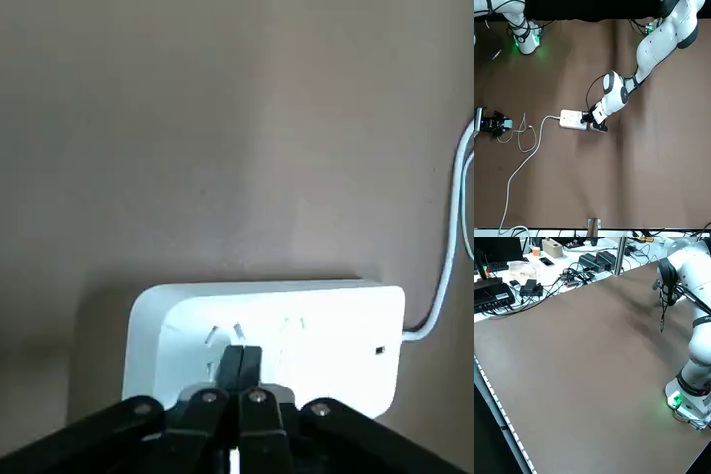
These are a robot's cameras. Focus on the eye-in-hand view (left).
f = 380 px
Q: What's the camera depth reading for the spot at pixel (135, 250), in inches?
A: 6 in
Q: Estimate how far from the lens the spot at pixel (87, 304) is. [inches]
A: 6 in
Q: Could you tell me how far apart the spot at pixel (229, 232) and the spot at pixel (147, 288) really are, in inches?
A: 2 in
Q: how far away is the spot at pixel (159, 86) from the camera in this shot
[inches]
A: 6 in
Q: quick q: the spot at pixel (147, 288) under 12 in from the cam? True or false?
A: true
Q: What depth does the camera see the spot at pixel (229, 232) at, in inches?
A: 8 in
